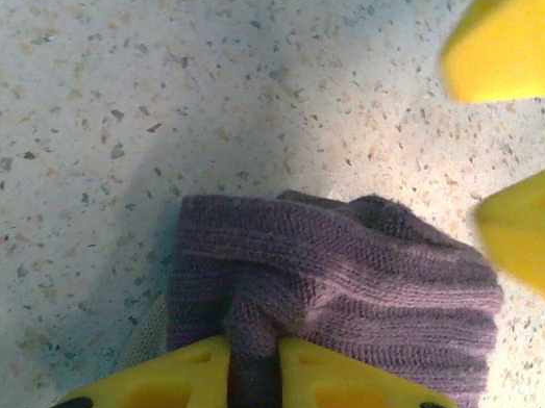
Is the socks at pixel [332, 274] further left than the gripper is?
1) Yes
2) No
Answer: 2
